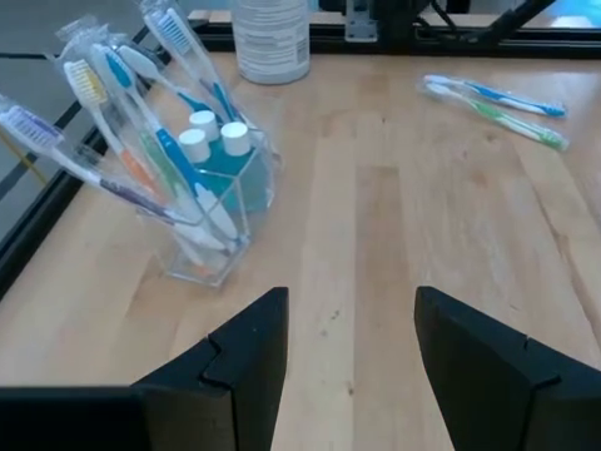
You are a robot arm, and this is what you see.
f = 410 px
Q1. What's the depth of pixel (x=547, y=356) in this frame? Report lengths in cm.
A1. approximately 6.5 cm

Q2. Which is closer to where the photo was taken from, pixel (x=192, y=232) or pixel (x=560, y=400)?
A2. pixel (x=560, y=400)

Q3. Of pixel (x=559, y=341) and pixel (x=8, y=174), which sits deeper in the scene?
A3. pixel (x=8, y=174)

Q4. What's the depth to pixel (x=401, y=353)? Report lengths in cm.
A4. approximately 30.4 cm

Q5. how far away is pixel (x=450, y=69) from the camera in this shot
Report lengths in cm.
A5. approximately 60.2 cm

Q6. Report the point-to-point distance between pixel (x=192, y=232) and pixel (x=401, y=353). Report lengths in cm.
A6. approximately 18.8 cm

